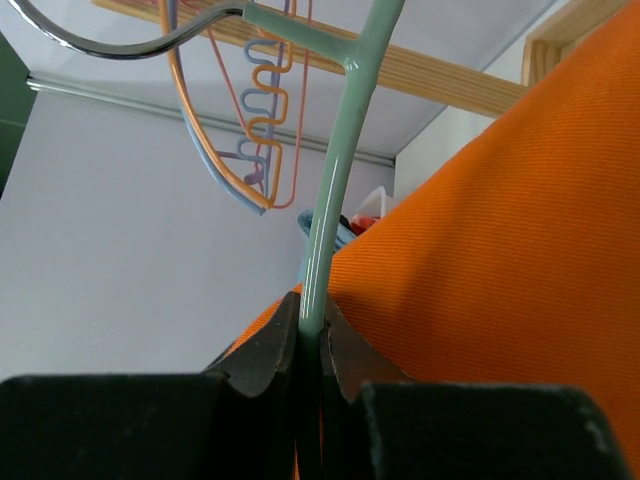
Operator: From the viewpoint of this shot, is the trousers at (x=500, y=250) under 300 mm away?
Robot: Yes.
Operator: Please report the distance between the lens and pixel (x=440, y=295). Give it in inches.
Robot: It's 5.1 in away.
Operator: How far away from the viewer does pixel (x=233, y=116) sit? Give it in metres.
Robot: The depth is 1.015 m.
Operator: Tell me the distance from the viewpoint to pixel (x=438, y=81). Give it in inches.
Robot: It's 18.3 in away.
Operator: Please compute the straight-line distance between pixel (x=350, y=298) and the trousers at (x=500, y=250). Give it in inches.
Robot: My estimate is 2.0 in.
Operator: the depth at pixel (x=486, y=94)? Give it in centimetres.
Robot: Depth: 47.8 cm.
